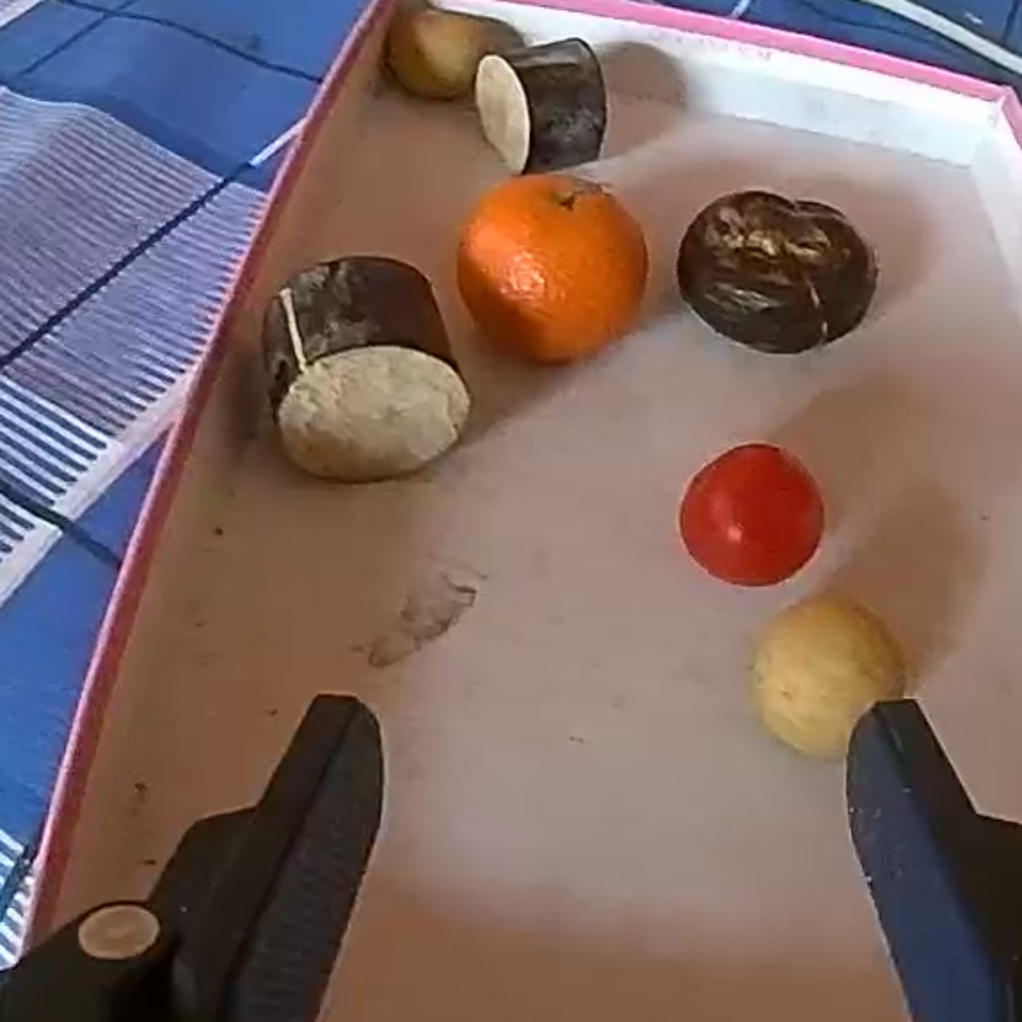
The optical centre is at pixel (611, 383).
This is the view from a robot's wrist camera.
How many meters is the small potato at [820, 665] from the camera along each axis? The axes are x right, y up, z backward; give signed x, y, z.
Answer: (0.034, -0.037, -0.169)
